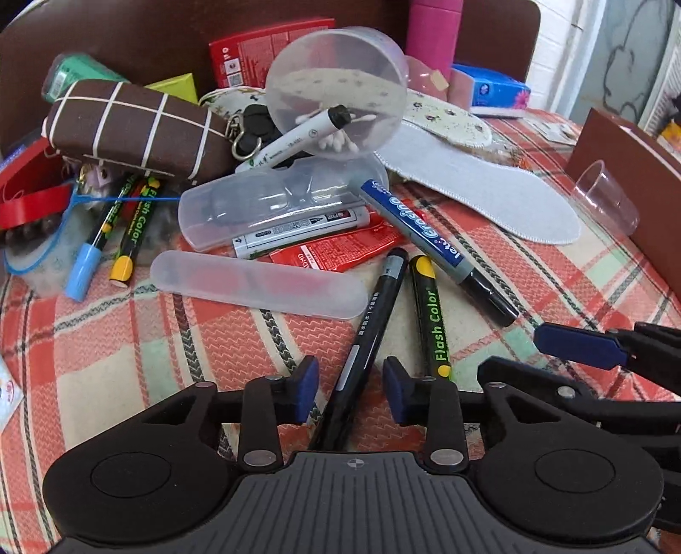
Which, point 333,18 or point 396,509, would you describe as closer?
point 396,509

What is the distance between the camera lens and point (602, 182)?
243mm

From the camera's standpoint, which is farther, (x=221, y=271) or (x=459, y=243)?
(x=459, y=243)

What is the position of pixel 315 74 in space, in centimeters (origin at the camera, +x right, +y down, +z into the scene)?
(-2.3, -13.4, 16.5)

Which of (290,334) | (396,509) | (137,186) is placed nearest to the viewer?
(396,509)

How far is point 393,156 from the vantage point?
0.24m

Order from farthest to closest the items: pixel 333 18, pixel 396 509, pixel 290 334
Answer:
1. pixel 333 18
2. pixel 290 334
3. pixel 396 509

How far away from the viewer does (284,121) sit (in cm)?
19.5

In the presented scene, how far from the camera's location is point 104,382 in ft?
0.46

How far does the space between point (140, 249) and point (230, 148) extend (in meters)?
0.10

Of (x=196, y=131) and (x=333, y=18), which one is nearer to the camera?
(x=196, y=131)

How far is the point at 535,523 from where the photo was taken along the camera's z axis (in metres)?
0.04

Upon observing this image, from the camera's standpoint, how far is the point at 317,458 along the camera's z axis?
6.1 cm

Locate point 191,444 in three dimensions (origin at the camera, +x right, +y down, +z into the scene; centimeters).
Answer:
(-3.7, 3.6, 6.0)

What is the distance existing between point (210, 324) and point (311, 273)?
0.07 metres

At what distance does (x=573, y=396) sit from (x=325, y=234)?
183 mm

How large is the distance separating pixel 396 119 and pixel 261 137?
0.336 feet

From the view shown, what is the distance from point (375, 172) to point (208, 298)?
0.15 m

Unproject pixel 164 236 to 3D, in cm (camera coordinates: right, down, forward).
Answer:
(-14.0, -3.9, 20.5)

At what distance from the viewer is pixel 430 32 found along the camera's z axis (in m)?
0.28

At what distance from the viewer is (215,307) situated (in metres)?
0.18

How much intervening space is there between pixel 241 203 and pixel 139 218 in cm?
8.0

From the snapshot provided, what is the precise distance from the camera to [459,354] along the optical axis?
0.18 m
